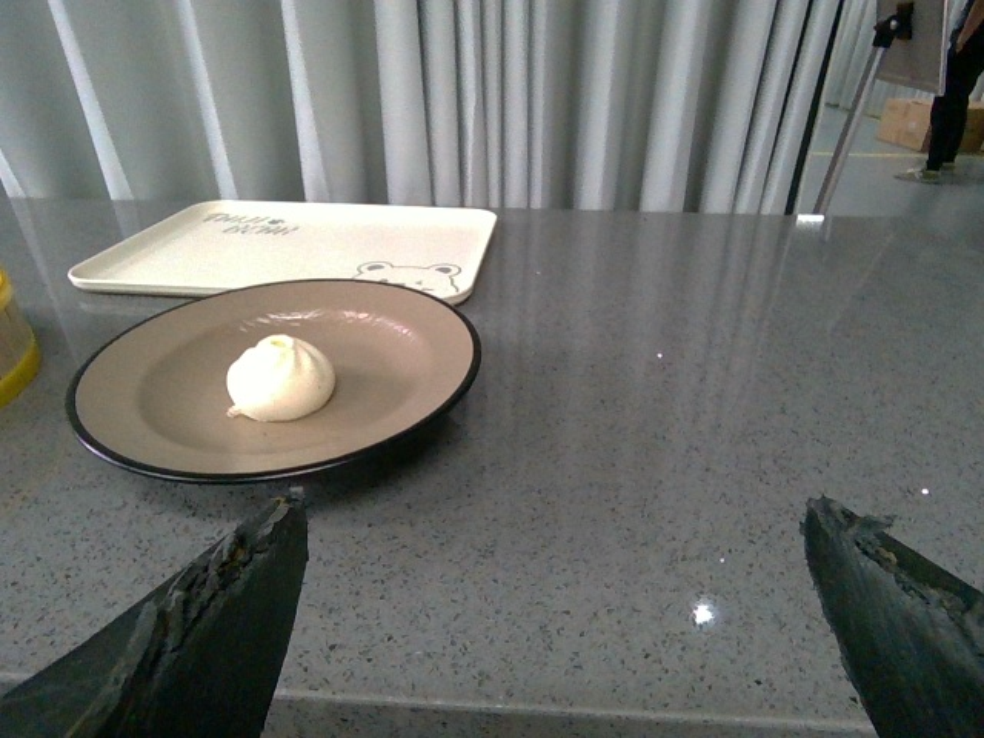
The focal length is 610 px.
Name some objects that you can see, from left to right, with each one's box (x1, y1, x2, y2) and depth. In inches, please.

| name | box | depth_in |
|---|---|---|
| yellow jar | [0, 269, 40, 407] | 16.4 |
| grey curtain | [0, 0, 836, 212] | 29.7 |
| brown plate | [66, 280, 480, 483] | 13.3 |
| cream plastic tray | [68, 200, 497, 304] | 25.7 |

